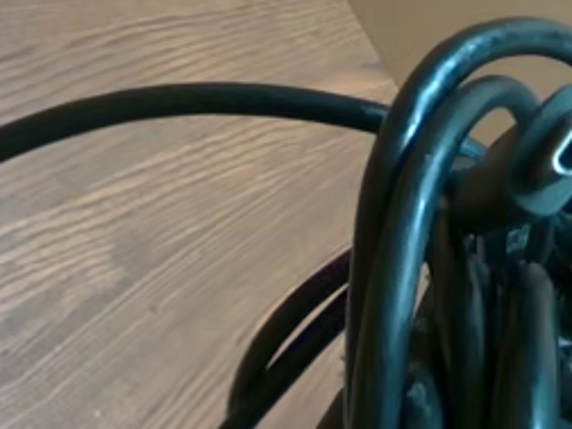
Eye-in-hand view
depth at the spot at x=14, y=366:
520 millimetres
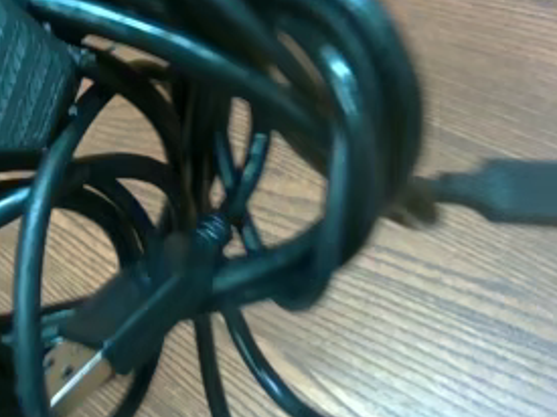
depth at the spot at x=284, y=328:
448 millimetres
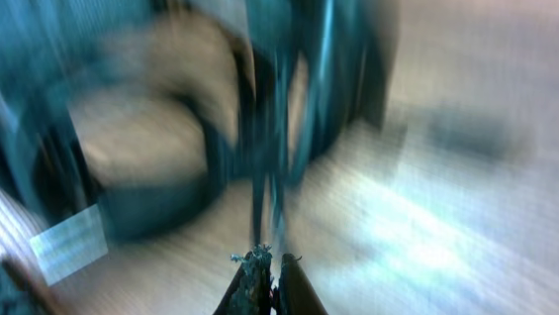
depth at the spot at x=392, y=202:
380 millimetres
